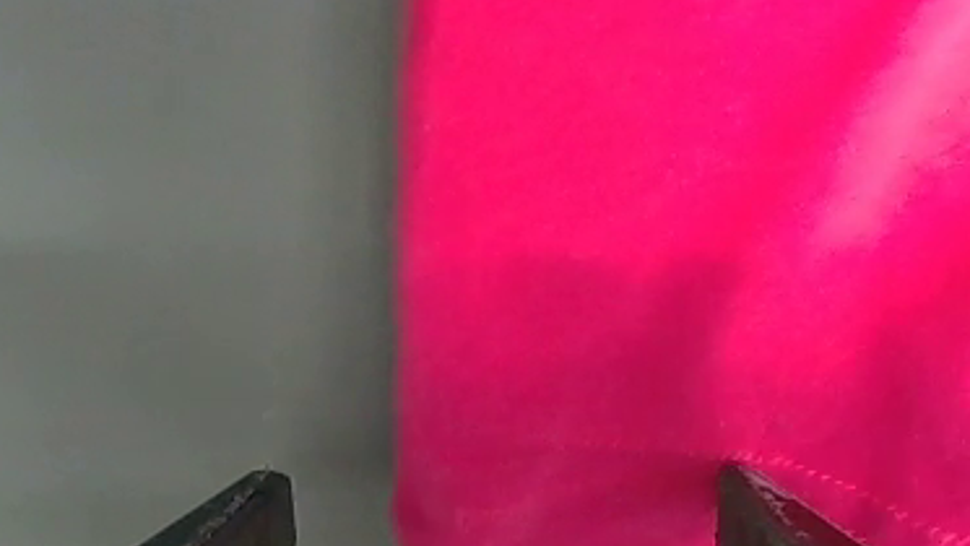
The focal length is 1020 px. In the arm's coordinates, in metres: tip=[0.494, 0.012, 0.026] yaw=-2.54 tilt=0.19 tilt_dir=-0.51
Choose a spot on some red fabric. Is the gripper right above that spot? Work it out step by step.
Red fabric: pixel (859, 87)
Going straight down, the gripper lands at: (500, 499)
Offset right in the picture ≈ 0.038 m
Offset up in the picture ≈ 0.065 m
Picture right, in the arm's axes = (cos(yaw), sin(yaw)) = (cos(-2.54), sin(-2.54)) = (-0.824, -0.566)
Picture up, in the arm's axes = (-sin(yaw), cos(yaw)) = (0.566, -0.824)
Move = offset right × picture right + offset up × picture up = 0.038 × (-0.824, -0.566) + 0.065 × (0.566, -0.824) = (0.005, -0.075) m
Goal = tip + move = (0.494, 0.012) + (0.005, -0.075) = (0.499, -0.063) m
Length of the move = √(0.005² + (-0.075)²) = 0.075 m
Lined up (within 0.02 m)? 0.075 ≥ 0.02, so no
